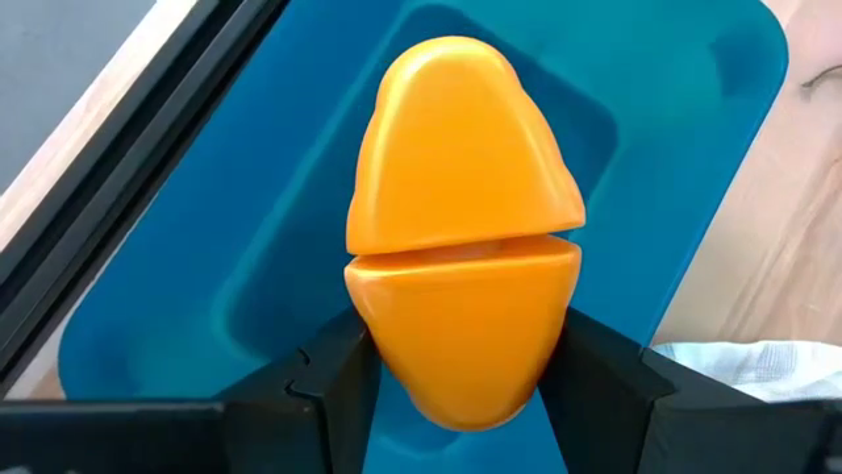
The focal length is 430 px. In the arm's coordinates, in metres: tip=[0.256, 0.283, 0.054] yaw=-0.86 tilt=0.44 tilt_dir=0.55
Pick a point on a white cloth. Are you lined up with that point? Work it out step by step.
White cloth: pixel (784, 370)
Where the gripper would land: (463, 315)
Offset right in the picture ≈ 0.142 m
Offset up in the picture ≈ -0.028 m
Picture right, in the arm's axes = (cos(yaw), sin(yaw)) = (cos(-0.86), sin(-0.86)) = (0.652, -0.758)
Picture up, in the arm's axes = (-sin(yaw), cos(yaw)) = (0.758, 0.652)
Move = offset right × picture right + offset up × picture up = 0.142 × (0.652, -0.758) + (-0.028) × (0.758, 0.652) = (0.071, -0.126) m
Target = tip + move = (0.256, 0.283) + (0.071, -0.126) = (0.327, 0.157) m
Distance to move = √(0.071² + (-0.126)²) = 0.145 m
Lined up (within 0.02 m)? 0.145 ≥ 0.02, so no
